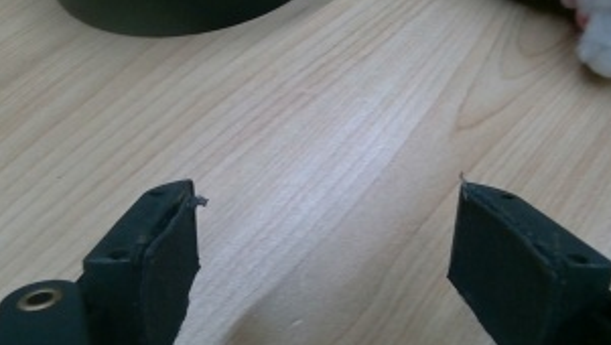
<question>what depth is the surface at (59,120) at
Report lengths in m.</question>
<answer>roughly 0.163 metres</answer>
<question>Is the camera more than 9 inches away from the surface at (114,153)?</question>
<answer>no</answer>
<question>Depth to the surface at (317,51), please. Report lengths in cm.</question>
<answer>roughly 17.8 centimetres</answer>
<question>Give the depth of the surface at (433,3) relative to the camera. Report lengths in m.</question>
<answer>roughly 0.191 metres</answer>
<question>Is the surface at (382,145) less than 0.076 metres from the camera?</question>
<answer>no</answer>
